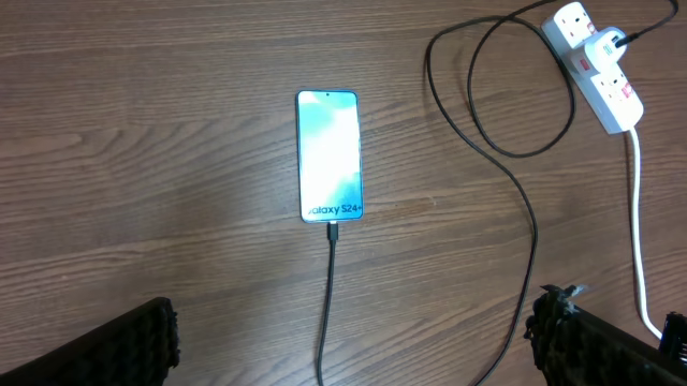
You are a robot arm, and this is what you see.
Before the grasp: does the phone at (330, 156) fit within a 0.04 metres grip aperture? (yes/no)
no
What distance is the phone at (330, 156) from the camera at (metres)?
I'd estimate 0.42 metres.
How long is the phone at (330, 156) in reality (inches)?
I make the phone at (330, 156) about 6 inches.
